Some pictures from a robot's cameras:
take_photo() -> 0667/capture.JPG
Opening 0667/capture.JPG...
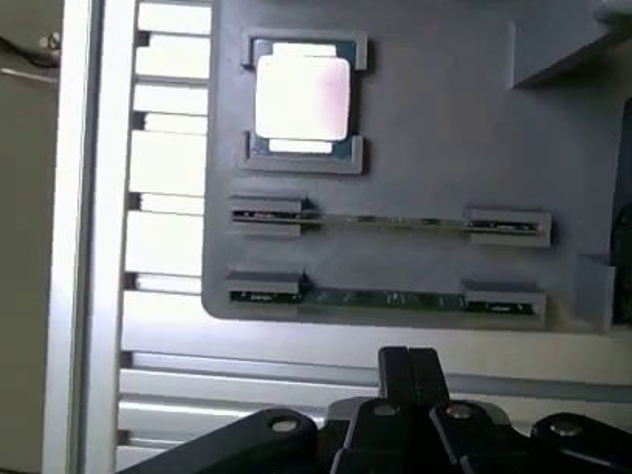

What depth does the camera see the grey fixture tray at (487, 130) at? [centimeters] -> 28.2cm
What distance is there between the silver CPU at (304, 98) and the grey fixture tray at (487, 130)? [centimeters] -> 8.8cm
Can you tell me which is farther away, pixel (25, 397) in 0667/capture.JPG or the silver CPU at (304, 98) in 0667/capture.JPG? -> pixel (25, 397) in 0667/capture.JPG
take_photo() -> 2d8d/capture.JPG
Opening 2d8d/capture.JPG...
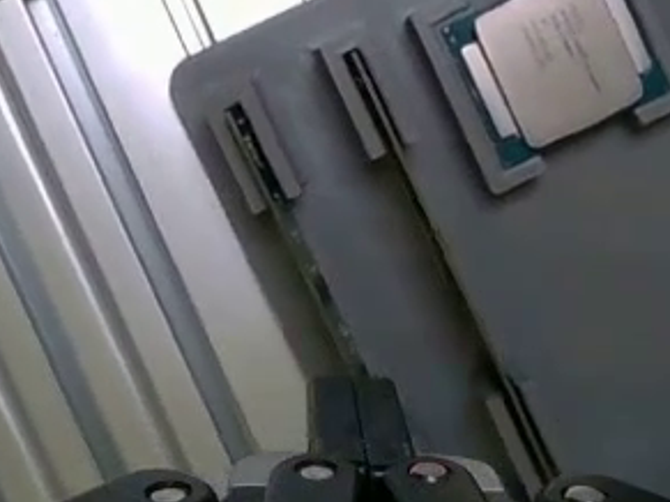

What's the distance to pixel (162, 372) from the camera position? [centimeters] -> 28.5cm
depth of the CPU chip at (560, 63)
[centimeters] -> 25.9cm
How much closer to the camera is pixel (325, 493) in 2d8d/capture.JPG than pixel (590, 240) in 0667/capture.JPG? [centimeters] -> 17.6cm
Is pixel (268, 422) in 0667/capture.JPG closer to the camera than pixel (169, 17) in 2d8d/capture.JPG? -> yes
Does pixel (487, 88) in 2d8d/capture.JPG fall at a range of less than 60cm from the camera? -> yes
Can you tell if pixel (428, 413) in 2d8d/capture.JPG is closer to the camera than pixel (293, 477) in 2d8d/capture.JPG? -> no
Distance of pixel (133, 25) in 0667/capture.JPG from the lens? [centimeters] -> 30.0cm
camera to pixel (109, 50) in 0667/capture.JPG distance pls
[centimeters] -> 30.3cm
